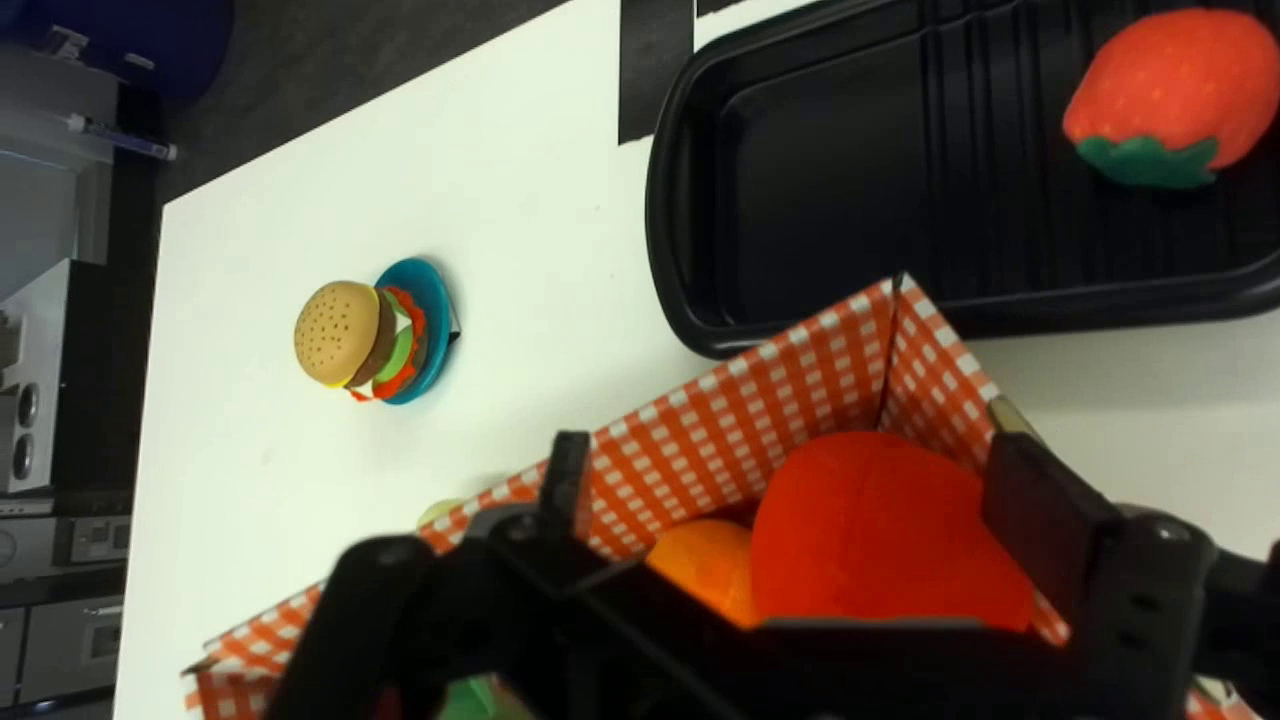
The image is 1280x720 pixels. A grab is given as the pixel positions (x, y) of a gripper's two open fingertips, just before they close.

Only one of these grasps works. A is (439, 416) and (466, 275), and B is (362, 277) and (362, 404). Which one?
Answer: B

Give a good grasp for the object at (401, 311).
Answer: [[357, 405], [377, 272]]

